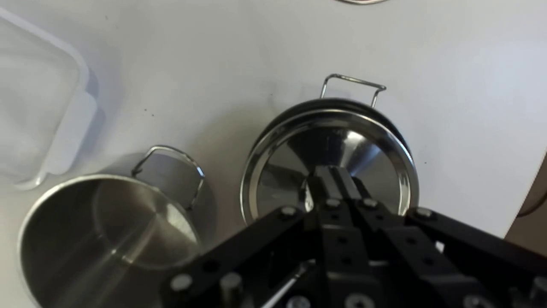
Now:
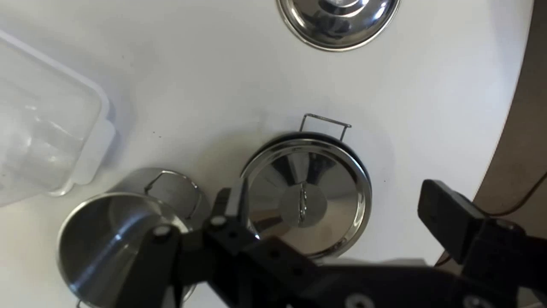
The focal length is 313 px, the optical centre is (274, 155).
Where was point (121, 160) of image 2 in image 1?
[105, 144]
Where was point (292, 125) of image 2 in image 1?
[311, 95]
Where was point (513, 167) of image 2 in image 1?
hidden
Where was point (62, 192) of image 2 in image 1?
[33, 185]
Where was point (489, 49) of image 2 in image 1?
out of view
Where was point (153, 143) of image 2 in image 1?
[144, 122]
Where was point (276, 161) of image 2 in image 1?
[293, 139]
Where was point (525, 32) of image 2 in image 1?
out of view
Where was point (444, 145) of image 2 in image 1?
[495, 117]
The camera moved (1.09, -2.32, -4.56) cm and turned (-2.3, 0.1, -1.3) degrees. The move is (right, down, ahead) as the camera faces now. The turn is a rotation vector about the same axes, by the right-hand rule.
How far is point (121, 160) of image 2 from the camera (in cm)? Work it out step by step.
Match in image 1: (105, 144)
Lens distortion: small
With the camera's turn undone = (105, 144) rotated by (2.3, -0.1, 1.3) degrees = (104, 128)
Parallax in y = 128 - 160 = -32 px
Pixels from centre = 128 - 155 = -27 px
Depth = (focal length * move down - pixels from centre * move ahead) / parallax = (313 * (-2.32) - (-27) * (-4.56)) / (-32) = (-726.16 - 123.12) / (-32) = -849.28 / (-32) = 26.5 cm
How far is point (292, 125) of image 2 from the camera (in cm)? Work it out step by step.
Match in image 1: (311, 95)
Lens distortion: small
With the camera's turn undone = (311, 95) rotated by (2.3, -0.1, 1.3) degrees = (312, 83)
Parallax in y = 83 - 125 = -42 px
Pixels from centre = 83 - 155 = -72 px
Depth = (focal length * move down - pixels from centre * move ahead) / parallax = (313 * (-2.32) - (-72) * (-4.56)) / (-42) = (-726.16 - 328.32) / (-42) = -1054.48 / (-42) = 25.1 cm
